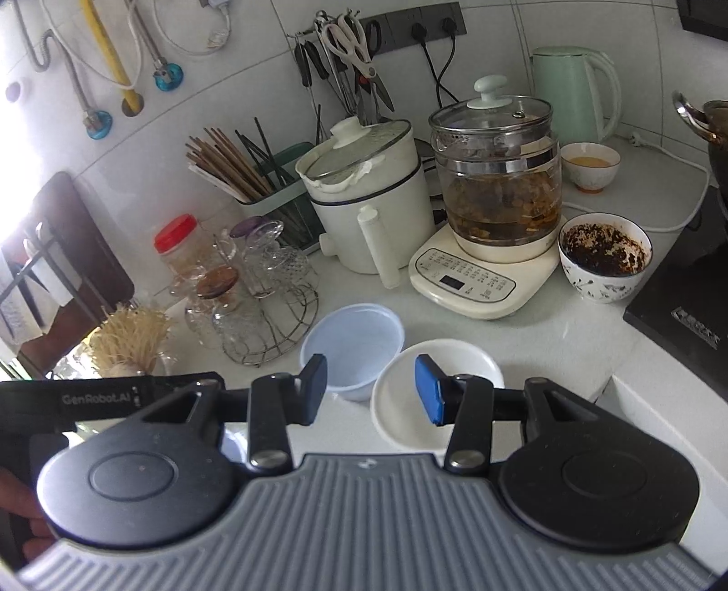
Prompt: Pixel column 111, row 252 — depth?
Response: Approximately 50 centimetres.

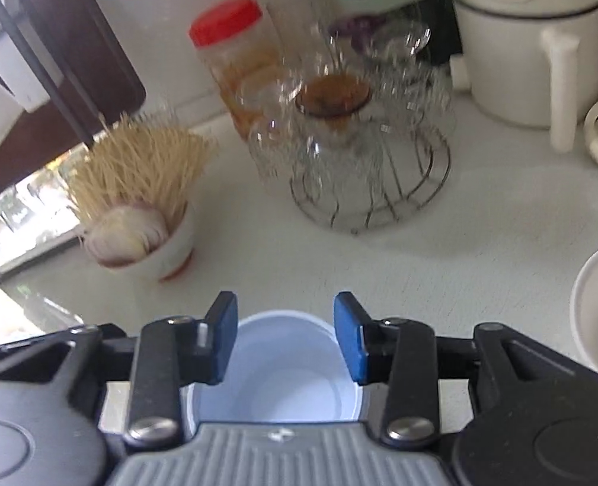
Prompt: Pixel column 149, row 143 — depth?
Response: Approximately 43 centimetres.

